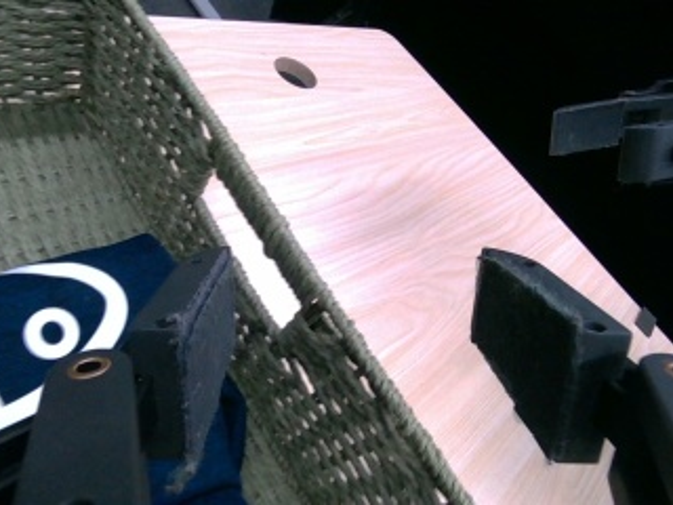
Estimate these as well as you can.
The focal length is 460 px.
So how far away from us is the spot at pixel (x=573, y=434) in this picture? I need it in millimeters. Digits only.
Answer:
78
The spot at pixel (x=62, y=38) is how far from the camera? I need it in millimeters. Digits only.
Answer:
275
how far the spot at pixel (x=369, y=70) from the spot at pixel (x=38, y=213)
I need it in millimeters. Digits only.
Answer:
434
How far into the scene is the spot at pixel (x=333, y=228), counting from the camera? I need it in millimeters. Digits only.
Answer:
379
